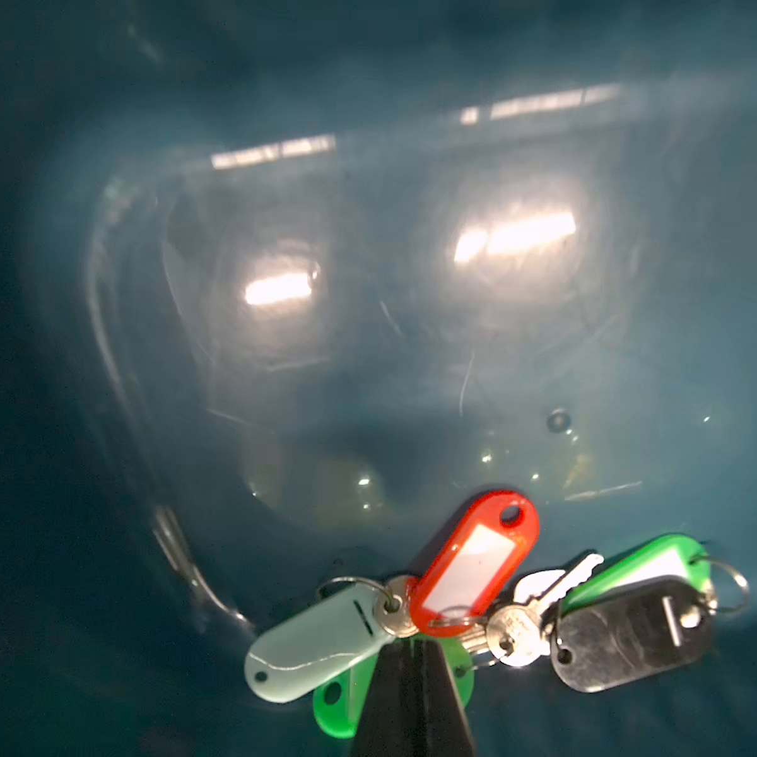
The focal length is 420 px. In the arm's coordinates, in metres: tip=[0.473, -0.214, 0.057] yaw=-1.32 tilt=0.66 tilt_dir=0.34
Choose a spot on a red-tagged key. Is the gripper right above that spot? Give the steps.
Red-tagged key: pixel (496, 534)
Where the gripper would land: (419, 600)
Error right in the picture ≈ 0.021 m
Error up in the picture ≈ 0.019 m
Picture right, in the arm's axes = (cos(yaw), sin(yaw)) = (cos(-1.32), sin(-1.32)) = (0.248, -0.969)
Picture up, in the arm's axes = (-sin(yaw), cos(yaw)) = (0.969, 0.248)
Move = error right · picture right + error up · picture up = 0.021 · (0.248, -0.969) + 0.019 · (0.969, 0.248) = (0.024, -0.016) m
New position = tip + move = (0.473, -0.214) + (0.024, -0.016) = (0.497, -0.230) m
Length of the move = √(0.024² + (-0.016)²) = 0.029 m
Lined up (within 0.02 m)? 0.029 ≥ 0.02, so no
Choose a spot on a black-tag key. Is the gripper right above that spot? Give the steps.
Black-tag key: pixel (643, 632)
Where the gripper would land: (419, 600)
Error right in the picture ≈ 0.066 m
Error up in the picture ≈ -0.009 m
Picture right, in the arm's axes = (cos(yaw), sin(yaw)) = (cos(-1.32), sin(-1.32)) = (0.248, -0.969)
Picture up, in the arm's axes = (-sin(yaw), cos(yaw)) = (0.969, 0.248)
Move = error right · picture right + error up · picture up = 0.066 · (0.248, -0.969) + (-0.009) · (0.969, 0.248) = (0.008, -0.066) m
New position = tip + move = (0.473, -0.214) + (0.008, -0.066) = (0.481, -0.280) m
Length of the move = √(0.008² + (-0.066)²) = 0.066 m
Lined up (within 0.02 m)? 0.066 ≥ 0.02, so no
